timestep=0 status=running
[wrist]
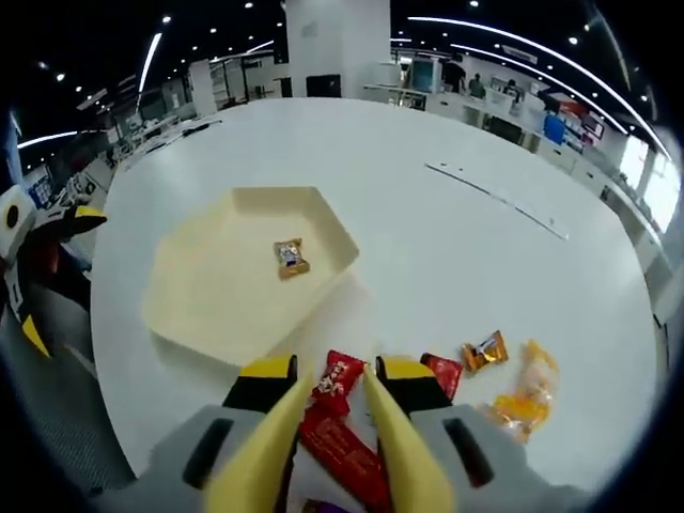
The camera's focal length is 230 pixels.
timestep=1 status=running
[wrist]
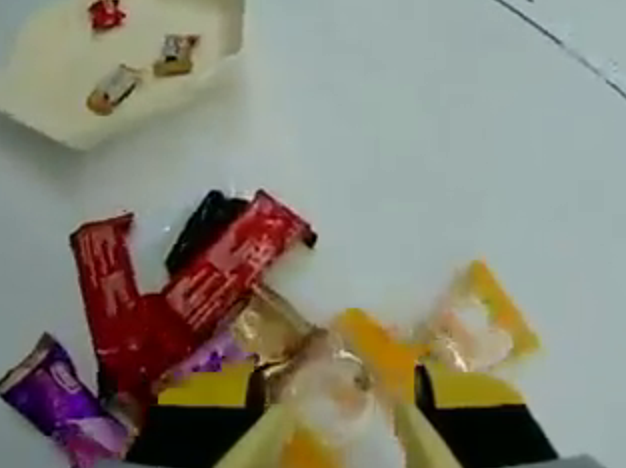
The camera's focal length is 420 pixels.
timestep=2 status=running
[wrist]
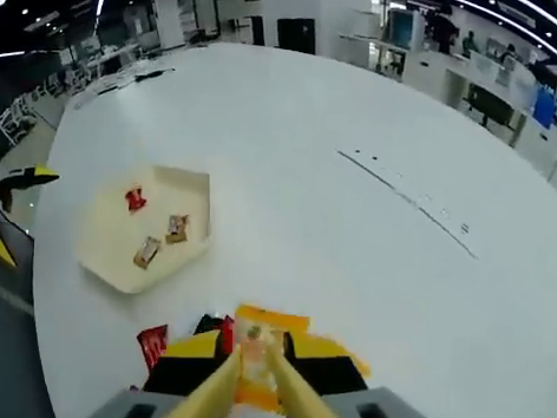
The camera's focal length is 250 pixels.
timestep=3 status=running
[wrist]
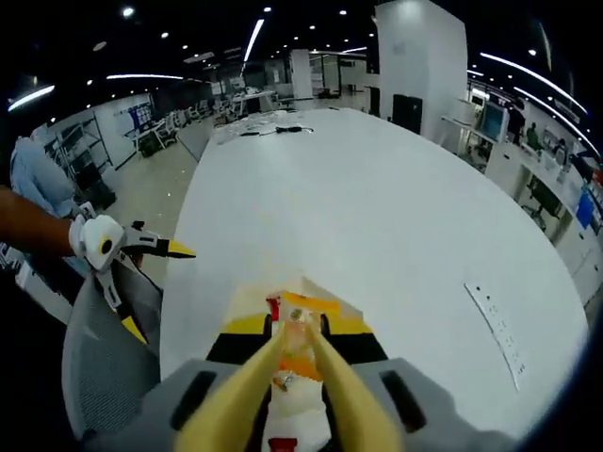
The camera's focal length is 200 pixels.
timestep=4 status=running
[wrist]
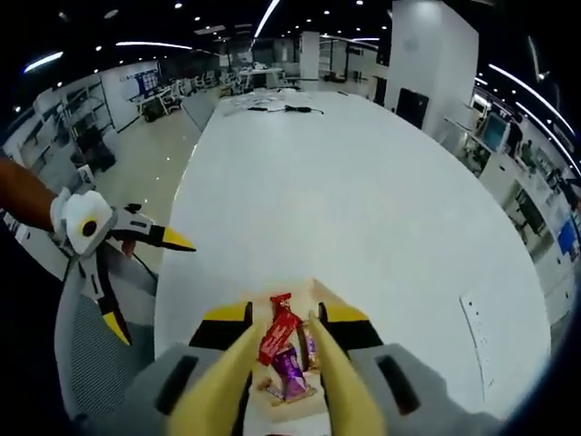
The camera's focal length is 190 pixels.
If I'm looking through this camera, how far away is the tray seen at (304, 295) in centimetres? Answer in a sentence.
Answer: Along the camera's viewing axis, the tray seen at (304, 295) is 28 cm out.
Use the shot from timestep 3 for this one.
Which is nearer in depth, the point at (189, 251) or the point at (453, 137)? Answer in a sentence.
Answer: Between the point at (453, 137) and the point at (189, 251), the nearer to the camera turns out to be the point at (189, 251).
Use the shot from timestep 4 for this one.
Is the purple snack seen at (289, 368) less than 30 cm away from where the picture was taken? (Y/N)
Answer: Y
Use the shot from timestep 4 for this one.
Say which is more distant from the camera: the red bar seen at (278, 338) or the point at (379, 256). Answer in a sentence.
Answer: Comparing how far the red bar seen at (278, 338) and the point at (379, 256) are from the camera, the farther is the point at (379, 256).
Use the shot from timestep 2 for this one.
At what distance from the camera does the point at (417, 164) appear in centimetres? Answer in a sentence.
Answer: In camera coordinates, the point at (417, 164) has a depth of 42 cm.
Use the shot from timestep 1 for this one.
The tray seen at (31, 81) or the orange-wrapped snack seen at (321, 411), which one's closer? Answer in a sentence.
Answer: Of the orange-wrapped snack seen at (321, 411) and the tray seen at (31, 81), the camera is closer to the orange-wrapped snack.
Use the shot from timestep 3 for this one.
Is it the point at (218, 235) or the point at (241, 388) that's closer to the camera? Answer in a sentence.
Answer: Out of the point at (218, 235) and the point at (241, 388), closest to the camera is the point at (241, 388).
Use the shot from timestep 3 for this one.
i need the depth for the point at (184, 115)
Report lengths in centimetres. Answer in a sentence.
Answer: Seen from the camera, the point at (184, 115) lies at a depth of 501 cm.
